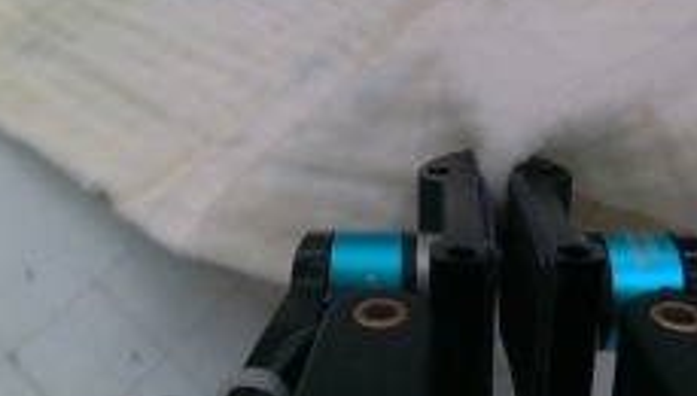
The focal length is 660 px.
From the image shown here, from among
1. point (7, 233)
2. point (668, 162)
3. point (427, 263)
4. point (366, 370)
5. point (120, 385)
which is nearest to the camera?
point (366, 370)

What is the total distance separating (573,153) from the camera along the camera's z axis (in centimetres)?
10.6

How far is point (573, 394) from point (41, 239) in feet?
0.371

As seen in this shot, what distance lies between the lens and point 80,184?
150 millimetres

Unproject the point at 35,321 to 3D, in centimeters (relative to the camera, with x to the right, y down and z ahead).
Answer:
(-5.9, 2.3, 13.3)

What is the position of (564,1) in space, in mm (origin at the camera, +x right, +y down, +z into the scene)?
(59, -53, 172)

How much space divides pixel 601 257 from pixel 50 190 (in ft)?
0.398

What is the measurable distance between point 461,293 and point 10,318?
97mm

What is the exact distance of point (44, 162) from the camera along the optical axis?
0.155 metres

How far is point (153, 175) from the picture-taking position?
150mm

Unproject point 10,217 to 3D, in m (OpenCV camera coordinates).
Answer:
(-0.071, 0.004, 0.147)

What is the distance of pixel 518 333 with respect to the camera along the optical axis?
83mm

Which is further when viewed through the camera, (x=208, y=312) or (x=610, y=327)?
(x=208, y=312)

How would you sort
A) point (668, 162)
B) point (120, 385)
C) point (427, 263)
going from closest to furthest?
point (427, 263) < point (668, 162) < point (120, 385)

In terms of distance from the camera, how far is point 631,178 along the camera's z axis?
4.20 inches

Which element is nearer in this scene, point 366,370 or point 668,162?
point 366,370

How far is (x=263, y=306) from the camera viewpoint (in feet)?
0.388

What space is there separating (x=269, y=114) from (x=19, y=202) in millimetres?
56

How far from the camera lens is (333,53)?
16.8 cm

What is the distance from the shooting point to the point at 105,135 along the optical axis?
0.158 m

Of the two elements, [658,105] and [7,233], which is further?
[7,233]

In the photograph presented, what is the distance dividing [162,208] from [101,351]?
0.103 feet

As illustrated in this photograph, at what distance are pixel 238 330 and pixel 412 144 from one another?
47 millimetres
